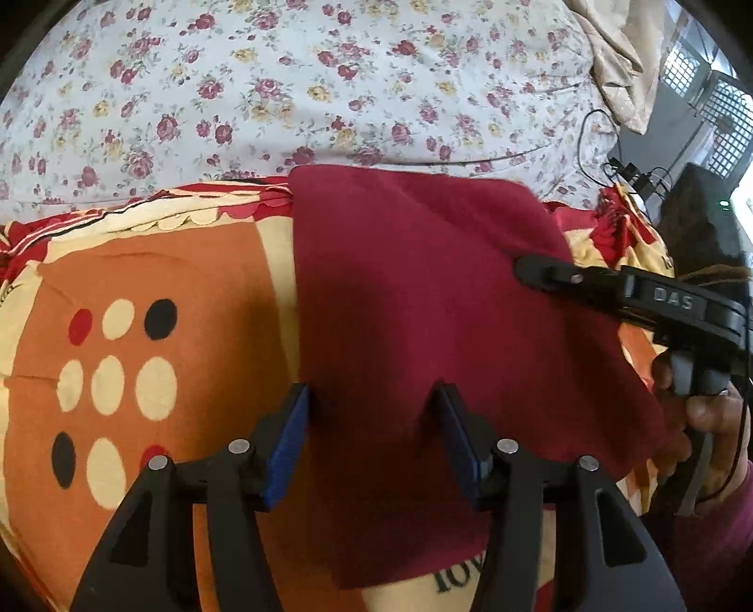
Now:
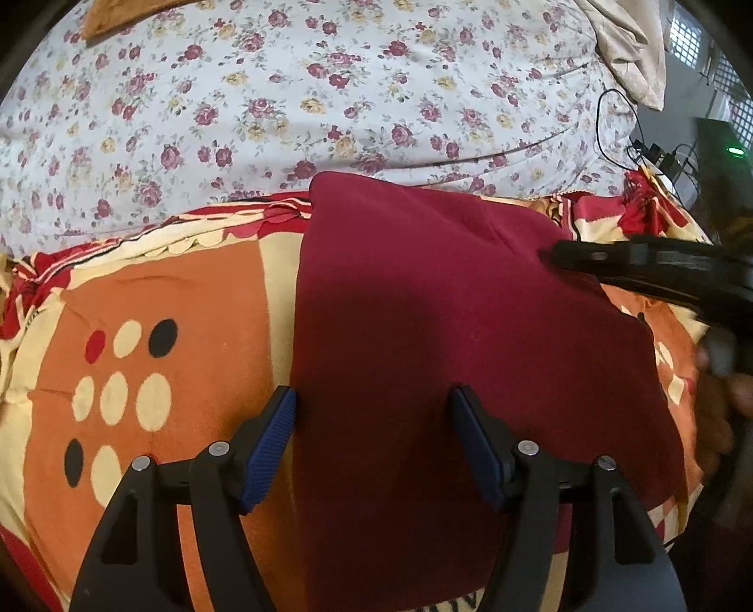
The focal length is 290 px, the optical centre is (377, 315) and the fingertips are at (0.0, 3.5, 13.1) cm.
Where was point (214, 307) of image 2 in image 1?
[215, 289]
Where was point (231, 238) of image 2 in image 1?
[226, 218]
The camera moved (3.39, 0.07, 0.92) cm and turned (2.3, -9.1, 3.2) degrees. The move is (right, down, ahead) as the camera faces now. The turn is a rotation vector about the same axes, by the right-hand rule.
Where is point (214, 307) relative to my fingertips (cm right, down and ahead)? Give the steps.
Same point in image 1: (215, 289)
Lens distortion: significant, but it mostly cancels in the depth
Corrected for the turn = (215, 289) rotated by (-2.3, 9.1, -3.2) degrees = (270, 309)
Shift in x = 270 - 214 = 56 px
Pixels from centre = 270 - 377 = -107 px
Depth = (focal length * move right - pixels from centre * move ahead) / shift = (290 * 3.39 - (-107) * 0.92) / 56 = (983.1 - (-98.44)) / 56 = 1081.54 / 56 = 19.3 cm
Right of the camera: about -12.2 cm
Down from the camera: about -0.6 cm
Offset = (right, down, depth) - fingertips = (-12.2, -0.6, 19.3) - (0.0, 3.5, 13.1) = (-12.2, -4.1, 6.2) cm
Is that point where the fingertips would close? no
